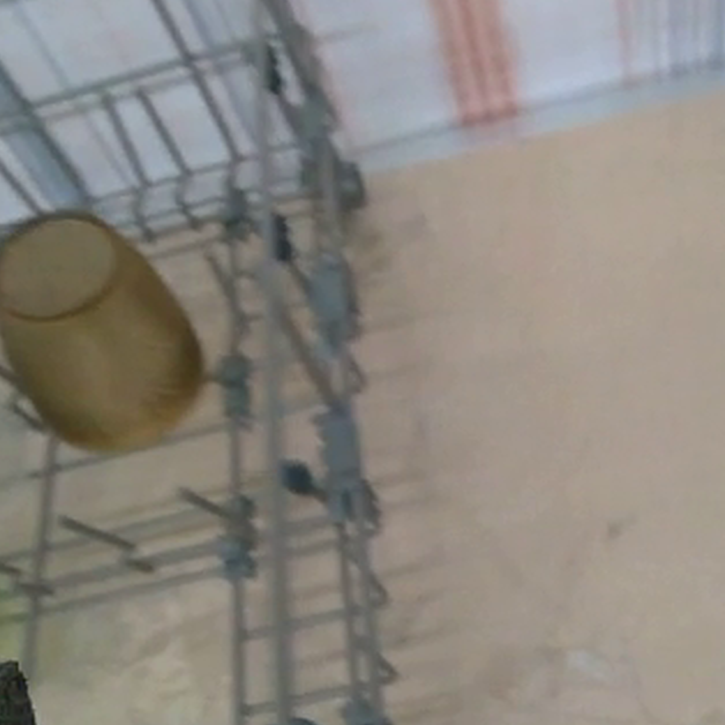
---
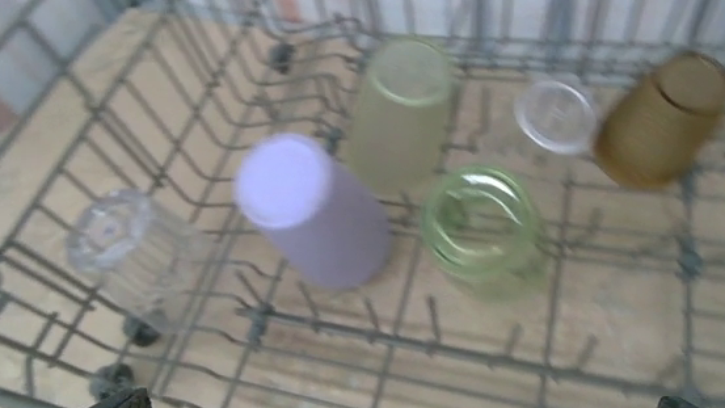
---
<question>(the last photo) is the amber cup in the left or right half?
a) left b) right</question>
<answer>b) right</answer>
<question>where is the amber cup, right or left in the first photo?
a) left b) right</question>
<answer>a) left</answer>
